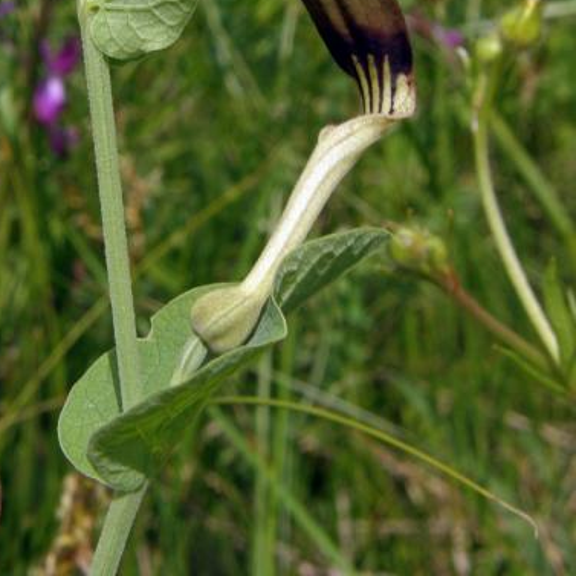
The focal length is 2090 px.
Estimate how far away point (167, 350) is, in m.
0.204
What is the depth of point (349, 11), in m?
0.191
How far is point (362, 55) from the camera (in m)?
0.194
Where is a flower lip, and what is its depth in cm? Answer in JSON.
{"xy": [346, 2], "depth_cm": 19.1}
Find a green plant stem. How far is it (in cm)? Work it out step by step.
Position in the image: (113, 217)
Edges: (86, 19), (132, 404)
Size in pixels = sqrt((132 - 86)^2 + (404 - 19)^2) = 388 px
Physical size ≈ 3.5 cm
Depth = focal length * physical size / size in pixels = 2090 * 3.5 / 388 = 18.9 cm
